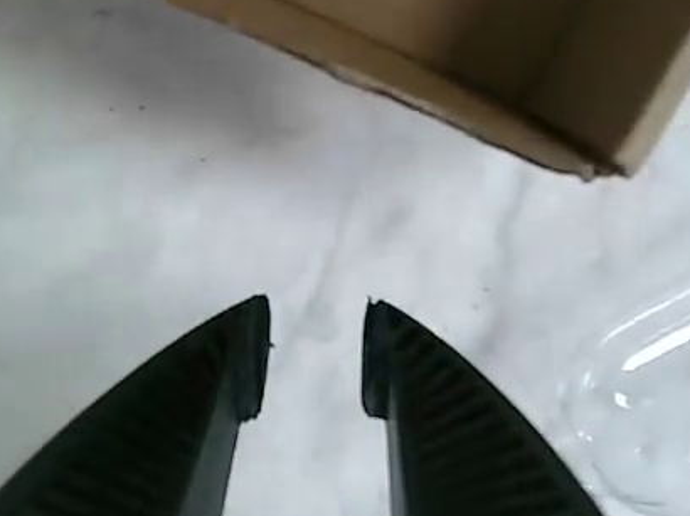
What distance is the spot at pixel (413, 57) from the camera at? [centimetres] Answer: 14.8
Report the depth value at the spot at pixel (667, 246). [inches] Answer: 6.4
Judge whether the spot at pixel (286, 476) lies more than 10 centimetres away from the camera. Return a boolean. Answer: True
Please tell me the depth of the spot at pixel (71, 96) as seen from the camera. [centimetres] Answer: 15.7
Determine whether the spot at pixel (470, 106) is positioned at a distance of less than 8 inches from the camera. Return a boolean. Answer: True
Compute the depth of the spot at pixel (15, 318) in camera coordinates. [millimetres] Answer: 173
